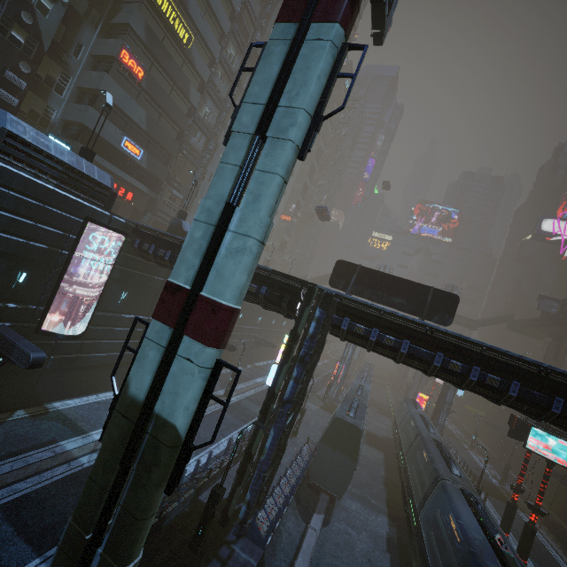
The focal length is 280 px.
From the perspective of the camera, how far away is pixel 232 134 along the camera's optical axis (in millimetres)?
7926

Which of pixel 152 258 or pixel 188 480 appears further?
pixel 152 258

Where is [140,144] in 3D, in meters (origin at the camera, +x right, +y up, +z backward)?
(-13.78, 13.35, -27.30)

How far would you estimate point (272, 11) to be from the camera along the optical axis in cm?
4234

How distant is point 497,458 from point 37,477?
190ft

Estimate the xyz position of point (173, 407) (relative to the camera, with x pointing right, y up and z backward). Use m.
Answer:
(-2.67, -3.02, -6.88)

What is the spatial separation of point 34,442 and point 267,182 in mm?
17044

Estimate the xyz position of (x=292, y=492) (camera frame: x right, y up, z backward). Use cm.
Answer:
(53, -1196, -1625)

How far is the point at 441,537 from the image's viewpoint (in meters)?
15.7

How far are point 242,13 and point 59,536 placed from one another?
168 feet

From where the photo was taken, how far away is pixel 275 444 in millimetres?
13203

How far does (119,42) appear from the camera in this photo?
74.4 feet

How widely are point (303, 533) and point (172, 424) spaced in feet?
48.6

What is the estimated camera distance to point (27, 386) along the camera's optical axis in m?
15.8

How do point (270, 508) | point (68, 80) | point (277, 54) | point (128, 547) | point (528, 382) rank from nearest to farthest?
point (128, 547) → point (277, 54) → point (528, 382) → point (270, 508) → point (68, 80)

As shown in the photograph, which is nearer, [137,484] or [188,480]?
[137,484]

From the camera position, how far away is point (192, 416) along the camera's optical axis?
276 inches

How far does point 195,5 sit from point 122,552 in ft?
129

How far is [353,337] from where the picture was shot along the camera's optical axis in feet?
43.3

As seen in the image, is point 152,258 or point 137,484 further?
point 152,258

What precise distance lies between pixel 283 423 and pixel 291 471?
685 centimetres

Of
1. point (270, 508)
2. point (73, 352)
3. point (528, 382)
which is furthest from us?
point (73, 352)

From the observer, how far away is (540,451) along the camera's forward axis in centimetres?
1680
